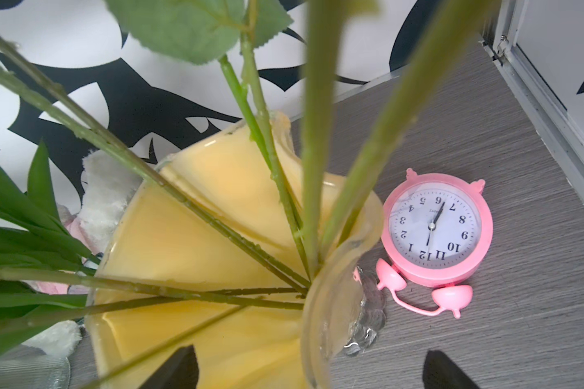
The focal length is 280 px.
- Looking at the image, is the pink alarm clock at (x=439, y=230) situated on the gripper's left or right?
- Pretty sure it's right.
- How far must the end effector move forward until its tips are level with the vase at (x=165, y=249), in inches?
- Still 2.6 in.
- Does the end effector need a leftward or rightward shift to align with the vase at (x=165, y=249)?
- It's left for the vase at (x=165, y=249).
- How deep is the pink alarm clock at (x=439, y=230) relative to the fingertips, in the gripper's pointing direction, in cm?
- 18.0 cm from the fingertips.
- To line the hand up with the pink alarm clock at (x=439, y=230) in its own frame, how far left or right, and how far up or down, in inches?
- Move 4.7 in to the right and 2.3 in down.
